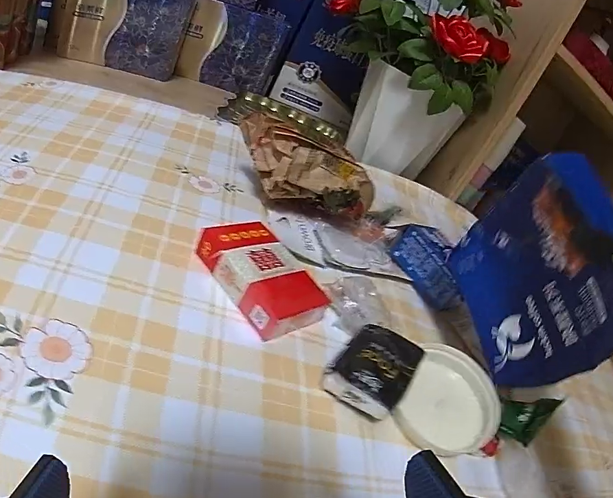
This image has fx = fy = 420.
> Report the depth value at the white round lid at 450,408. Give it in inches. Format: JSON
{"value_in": 11.4}
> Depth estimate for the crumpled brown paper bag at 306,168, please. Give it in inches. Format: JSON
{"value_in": 14.2}
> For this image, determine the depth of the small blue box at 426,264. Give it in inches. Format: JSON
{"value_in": 15.9}
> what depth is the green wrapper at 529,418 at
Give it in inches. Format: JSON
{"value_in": 11.0}
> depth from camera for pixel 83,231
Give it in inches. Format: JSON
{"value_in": 10.4}
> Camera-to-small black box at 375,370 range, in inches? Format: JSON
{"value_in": 10.0}
